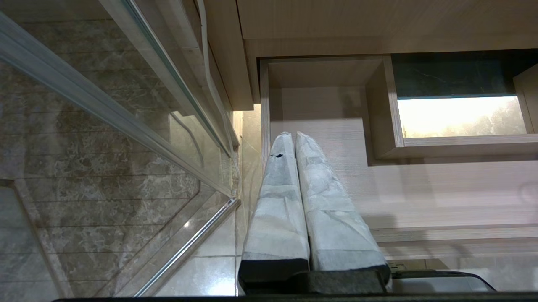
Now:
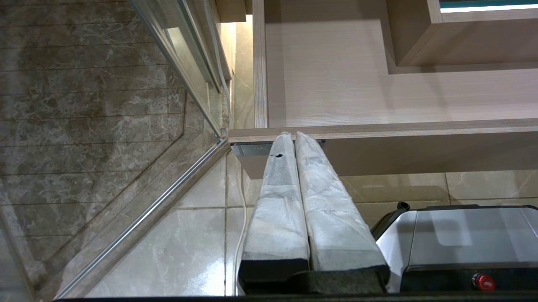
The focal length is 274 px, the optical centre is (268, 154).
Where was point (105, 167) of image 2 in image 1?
[133, 221]
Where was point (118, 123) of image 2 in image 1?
[144, 181]
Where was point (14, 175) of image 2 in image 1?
[57, 227]
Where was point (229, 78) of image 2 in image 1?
[237, 144]
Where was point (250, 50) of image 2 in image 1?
[256, 115]
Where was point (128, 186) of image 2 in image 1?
[153, 237]
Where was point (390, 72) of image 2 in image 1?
[369, 164]
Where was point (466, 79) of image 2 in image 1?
[428, 171]
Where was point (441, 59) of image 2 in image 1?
[408, 157]
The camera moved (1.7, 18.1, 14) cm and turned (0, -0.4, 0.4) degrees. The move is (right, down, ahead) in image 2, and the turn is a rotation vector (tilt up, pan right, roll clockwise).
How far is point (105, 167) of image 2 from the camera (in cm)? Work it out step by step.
In image 1: (133, 221)
Lens distortion: small
Without the rotation = (133, 221) rotated by (0, 0.4, -0.4) degrees = (136, 222)
Parallax in y = 222 - 167 = 55 px
Pixels from centre = 222 - 154 = 68 px
Depth = (focal length × move down - pixels from centre × move ahead) / parallax = (274 × 18.1 - 68 × 14) / 55 = (4959.4 - 952) / 55 = 4007.4 / 55 = 72.9 cm
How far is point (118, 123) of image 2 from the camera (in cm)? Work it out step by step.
In image 1: (144, 181)
Lens distortion: small
Without the rotation = (144, 181) rotated by (0, 0.4, -0.4) degrees = (146, 182)
Parallax in y = 182 - 123 = 59 px
Pixels from centre = 182 - 154 = 28 px
Depth = (focal length × move down - pixels from centre × move ahead) / parallax = (274 × 18.1 - 28 × 14) / 59 = (4959.4 - 392) / 59 = 4567.4 / 59 = 77.4 cm
